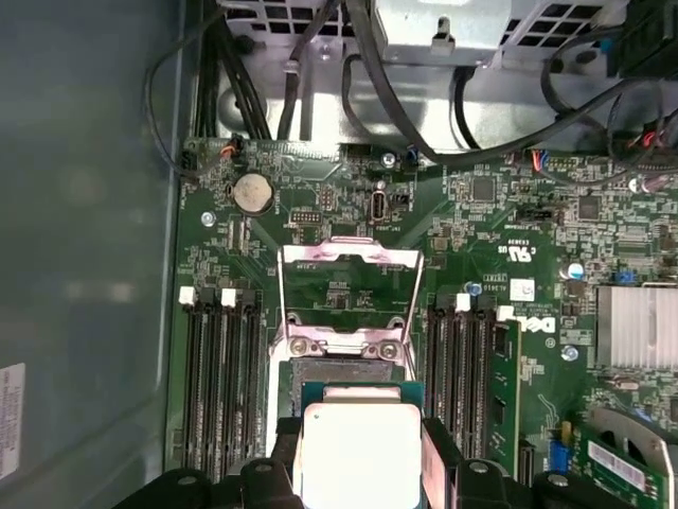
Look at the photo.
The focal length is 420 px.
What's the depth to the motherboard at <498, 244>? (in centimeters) 22.4 cm
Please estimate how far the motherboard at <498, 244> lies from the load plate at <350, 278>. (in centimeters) 8.1 cm
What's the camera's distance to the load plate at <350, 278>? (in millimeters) 222 mm
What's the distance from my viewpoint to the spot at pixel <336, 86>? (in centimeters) 24.1 cm
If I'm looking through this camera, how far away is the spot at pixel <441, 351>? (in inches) 8.6 in
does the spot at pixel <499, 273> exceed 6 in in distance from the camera yes
